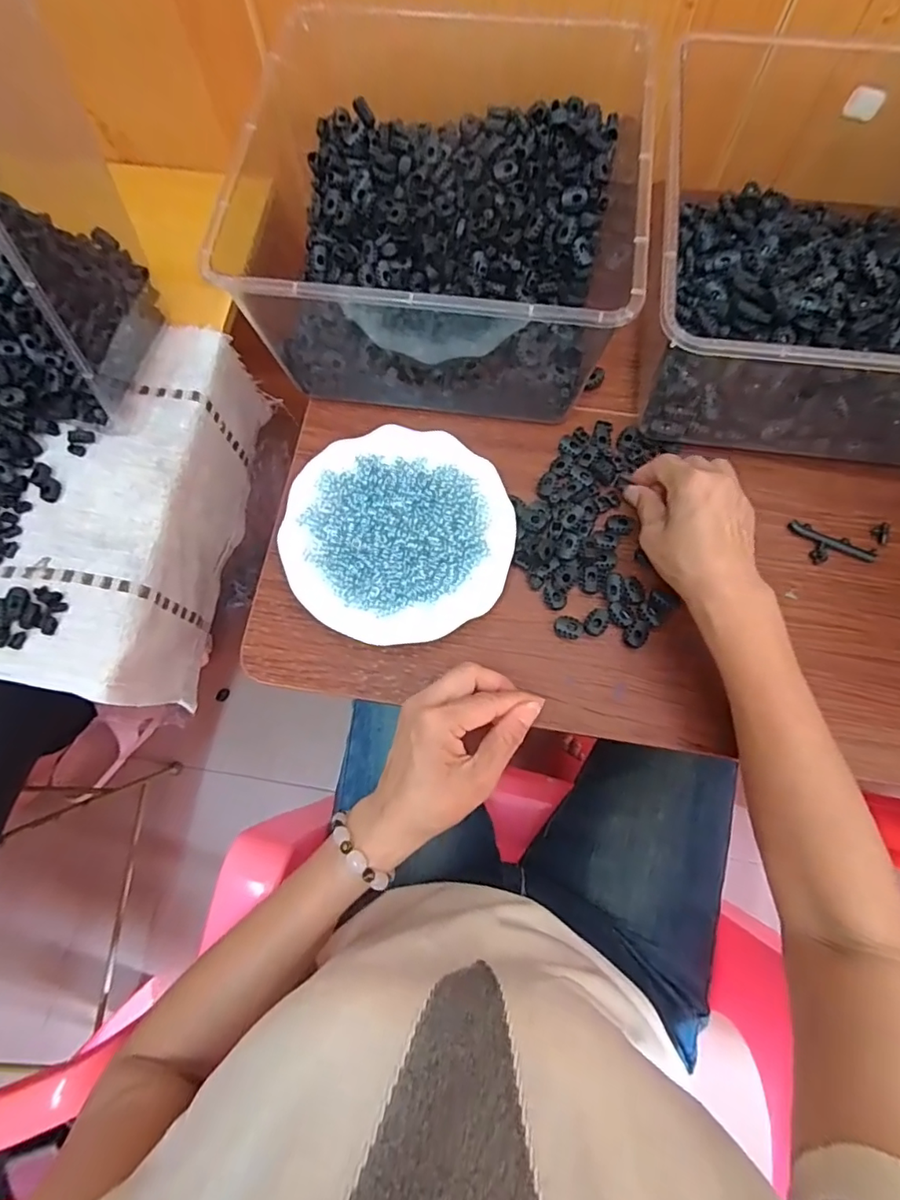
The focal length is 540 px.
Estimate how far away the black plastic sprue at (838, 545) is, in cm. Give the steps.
Endpoints: (786, 528), (876, 560)
True span ≈ 7.9 cm
Apparent span = √((876 − 786)² + (560 − 528)²) = 96 px
Distance = focal length × true span / apparent span = 540 × 7.9 / 96 = 44.4 cm
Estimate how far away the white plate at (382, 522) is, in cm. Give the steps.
Endpoints: (277, 536), (516, 536)
True span ≈ 19.9 cm
Apparent span = 516 − 277 = 239 px
Distance = focal length × true span / apparent span = 540 × 19.9 / 239 = 45.0 cm
